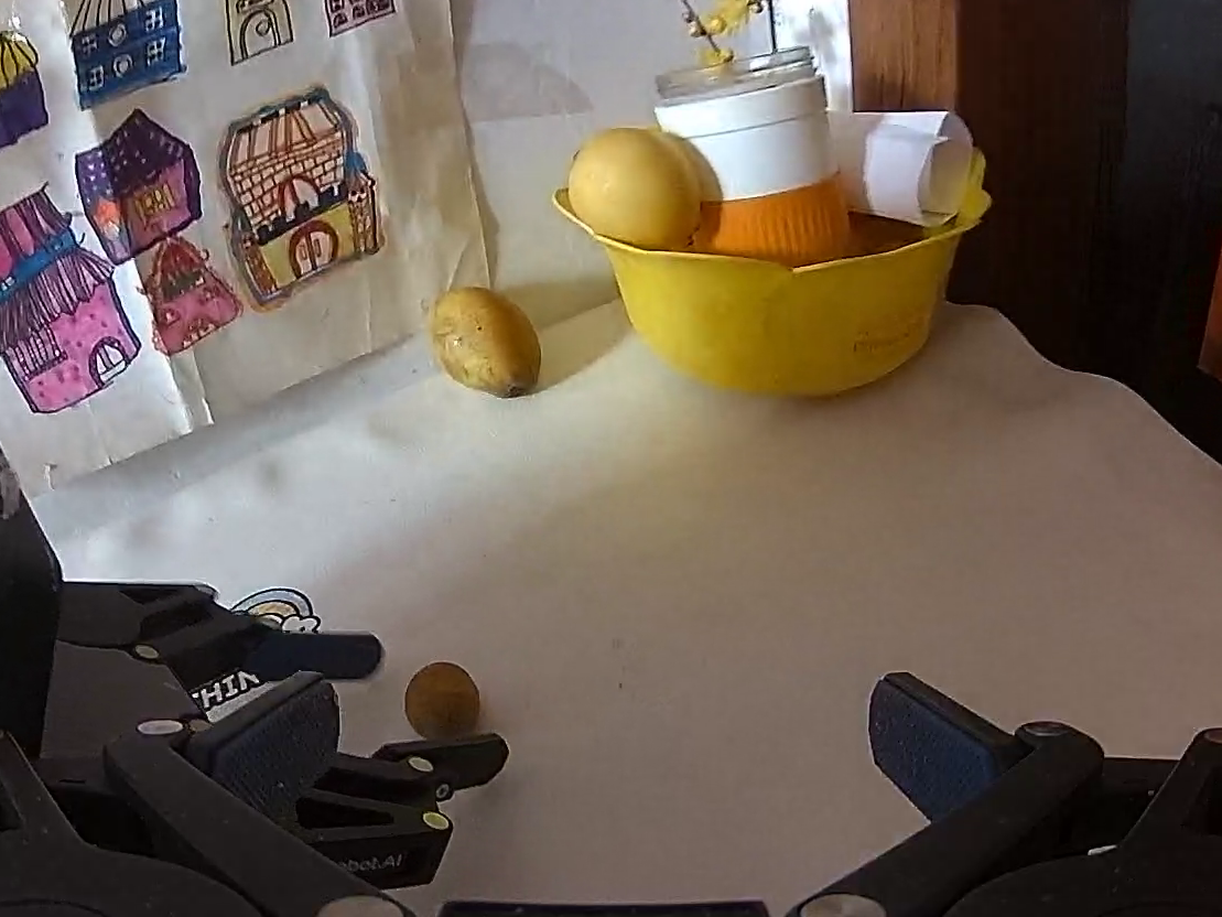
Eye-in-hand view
Of the orange-and-white jar or the speckled yellow fruit at (486, 346), which one would someone be wrong to call the one on the right in this photo? Answer in JSON.
Answer:
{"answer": "the speckled yellow fruit"}
Suppose this photo were printed on window glass so it reads correctly from indoors. Seen from indoors, is the orange-and-white jar to the left or right of the speckled yellow fruit at (486, 346)? Answer in JSON.
Answer:
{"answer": "right"}
